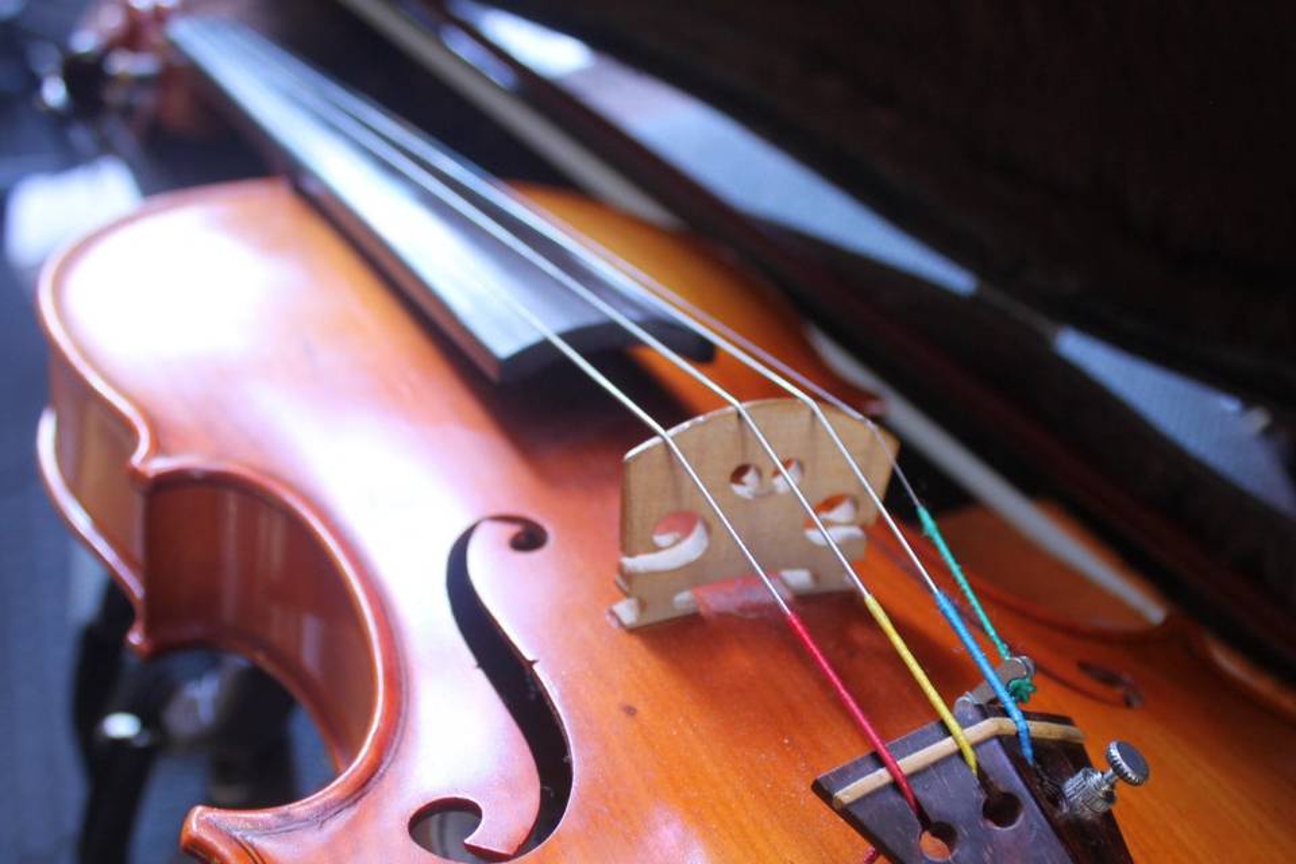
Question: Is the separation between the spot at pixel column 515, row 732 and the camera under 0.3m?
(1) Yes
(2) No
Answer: 1

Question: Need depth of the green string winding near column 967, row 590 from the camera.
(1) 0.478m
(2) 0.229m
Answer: 2

